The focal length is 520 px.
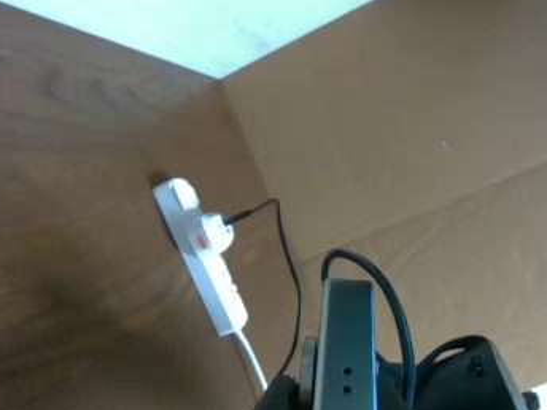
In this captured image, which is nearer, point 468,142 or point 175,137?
point 175,137

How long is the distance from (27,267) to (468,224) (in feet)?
2.58

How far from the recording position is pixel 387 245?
40.67 inches

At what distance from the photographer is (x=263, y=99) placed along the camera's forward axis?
1078 mm

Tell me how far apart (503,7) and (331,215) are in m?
0.51

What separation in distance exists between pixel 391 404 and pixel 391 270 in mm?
987

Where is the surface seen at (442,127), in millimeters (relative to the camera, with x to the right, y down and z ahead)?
(329, -149, 974)

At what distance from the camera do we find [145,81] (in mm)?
795

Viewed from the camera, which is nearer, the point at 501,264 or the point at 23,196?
the point at 23,196

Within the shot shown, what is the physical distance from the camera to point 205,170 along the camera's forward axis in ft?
2.82

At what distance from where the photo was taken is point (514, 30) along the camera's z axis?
2.989 feet

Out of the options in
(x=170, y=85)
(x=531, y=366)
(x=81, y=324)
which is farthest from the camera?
(x=531, y=366)

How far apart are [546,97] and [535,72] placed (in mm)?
51

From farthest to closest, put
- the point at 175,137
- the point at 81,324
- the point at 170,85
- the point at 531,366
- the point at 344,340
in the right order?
1. the point at 531,366
2. the point at 170,85
3. the point at 175,137
4. the point at 81,324
5. the point at 344,340

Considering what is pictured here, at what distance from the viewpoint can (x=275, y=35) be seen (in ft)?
3.24

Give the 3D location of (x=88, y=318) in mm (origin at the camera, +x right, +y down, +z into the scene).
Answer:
(-163, 102, 477)

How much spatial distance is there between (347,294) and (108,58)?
699mm

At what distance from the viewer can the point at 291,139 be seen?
1072 millimetres

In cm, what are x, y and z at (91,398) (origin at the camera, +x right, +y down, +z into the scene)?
(-14.9, 16.0, 44.1)

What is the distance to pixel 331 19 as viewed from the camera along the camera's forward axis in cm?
102.2

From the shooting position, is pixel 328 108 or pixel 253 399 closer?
pixel 253 399

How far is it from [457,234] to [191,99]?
559 millimetres

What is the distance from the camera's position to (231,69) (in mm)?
1084
